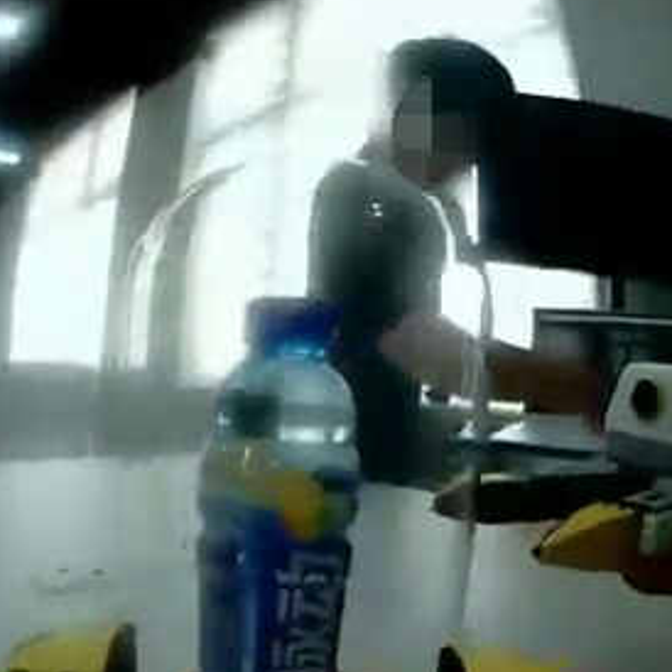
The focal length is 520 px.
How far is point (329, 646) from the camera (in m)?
0.211
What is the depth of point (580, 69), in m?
1.082
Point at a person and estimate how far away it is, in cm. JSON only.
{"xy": [420, 261], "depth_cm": 19.6}
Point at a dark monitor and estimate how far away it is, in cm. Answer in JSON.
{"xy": [616, 187], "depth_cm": 80.0}
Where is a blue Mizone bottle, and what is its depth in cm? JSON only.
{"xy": [278, 557], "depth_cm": 19.5}
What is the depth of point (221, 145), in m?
2.113
